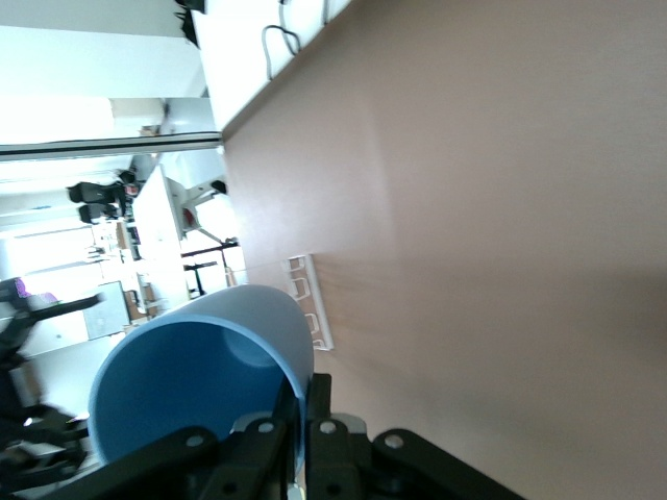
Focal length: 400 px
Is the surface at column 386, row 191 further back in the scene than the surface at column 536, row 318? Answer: yes
